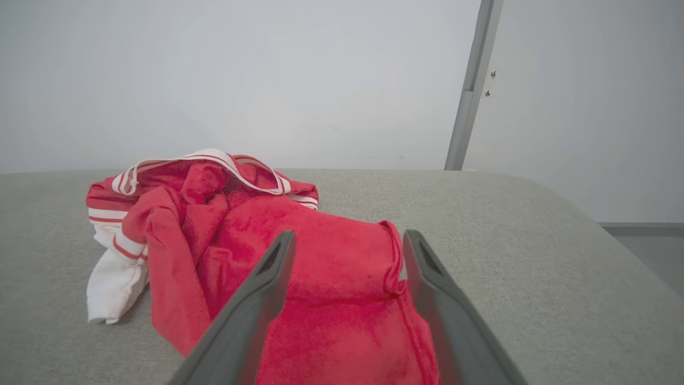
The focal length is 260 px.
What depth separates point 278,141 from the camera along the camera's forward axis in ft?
1.764

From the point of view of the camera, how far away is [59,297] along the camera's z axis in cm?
20.5

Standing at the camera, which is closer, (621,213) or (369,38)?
(369,38)

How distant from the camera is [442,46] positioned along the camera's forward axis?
18.10 inches

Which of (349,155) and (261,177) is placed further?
(349,155)

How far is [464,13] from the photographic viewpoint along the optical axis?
1.433 ft

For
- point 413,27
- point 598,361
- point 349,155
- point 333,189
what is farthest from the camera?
point 349,155

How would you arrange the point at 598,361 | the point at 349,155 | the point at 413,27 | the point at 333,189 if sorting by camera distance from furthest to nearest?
1. the point at 349,155
2. the point at 413,27
3. the point at 333,189
4. the point at 598,361

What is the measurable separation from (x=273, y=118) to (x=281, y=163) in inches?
3.67

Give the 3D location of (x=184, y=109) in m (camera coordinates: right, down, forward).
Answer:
(-0.305, -0.160, 0.507)

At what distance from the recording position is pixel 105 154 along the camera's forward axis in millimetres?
551

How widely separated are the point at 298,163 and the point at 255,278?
48.5 centimetres

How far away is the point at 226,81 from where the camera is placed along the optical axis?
484mm

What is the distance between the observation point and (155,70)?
0.474 meters

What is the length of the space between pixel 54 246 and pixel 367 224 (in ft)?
1.038

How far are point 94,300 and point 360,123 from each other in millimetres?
457

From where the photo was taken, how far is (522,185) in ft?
1.260

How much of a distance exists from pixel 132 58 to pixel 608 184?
1.107 m

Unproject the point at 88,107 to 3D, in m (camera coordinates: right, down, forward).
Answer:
(-0.503, -0.170, 0.506)

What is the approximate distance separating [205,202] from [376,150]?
1.239 feet

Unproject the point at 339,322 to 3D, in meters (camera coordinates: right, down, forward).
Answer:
(-0.001, 0.086, 0.175)

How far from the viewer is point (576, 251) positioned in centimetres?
25.7

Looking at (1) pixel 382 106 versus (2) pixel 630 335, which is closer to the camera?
(2) pixel 630 335
